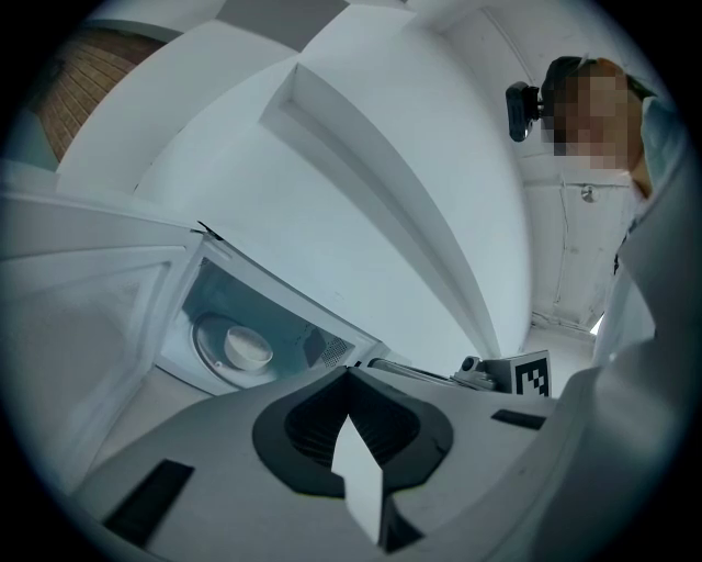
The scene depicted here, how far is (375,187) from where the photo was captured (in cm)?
54.5

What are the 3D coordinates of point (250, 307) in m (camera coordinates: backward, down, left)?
(-0.419, 0.075, 0.278)

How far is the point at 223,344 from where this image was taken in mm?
276

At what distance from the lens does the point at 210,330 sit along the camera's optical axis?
27.4 cm

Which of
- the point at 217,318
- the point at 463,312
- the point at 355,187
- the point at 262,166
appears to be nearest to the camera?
the point at 217,318

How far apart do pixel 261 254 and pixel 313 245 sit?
153mm

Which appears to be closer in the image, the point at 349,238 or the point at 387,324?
the point at 349,238

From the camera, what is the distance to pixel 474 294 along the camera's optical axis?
0.83 metres

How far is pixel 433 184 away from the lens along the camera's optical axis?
46.7 cm

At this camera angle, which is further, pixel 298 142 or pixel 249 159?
pixel 298 142

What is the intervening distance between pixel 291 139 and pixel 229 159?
189 mm

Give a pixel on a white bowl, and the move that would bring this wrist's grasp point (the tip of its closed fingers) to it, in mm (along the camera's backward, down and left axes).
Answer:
(247, 349), offset (-151, 72, 195)

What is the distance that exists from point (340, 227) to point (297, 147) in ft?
0.94

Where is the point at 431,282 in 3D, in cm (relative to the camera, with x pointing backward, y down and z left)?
(-77.9, 0.8, -40.9)

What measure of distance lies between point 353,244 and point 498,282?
3.232 feet

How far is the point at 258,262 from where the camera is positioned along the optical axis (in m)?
0.19

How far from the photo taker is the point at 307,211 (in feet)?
1.52

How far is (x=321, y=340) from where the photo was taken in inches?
14.95
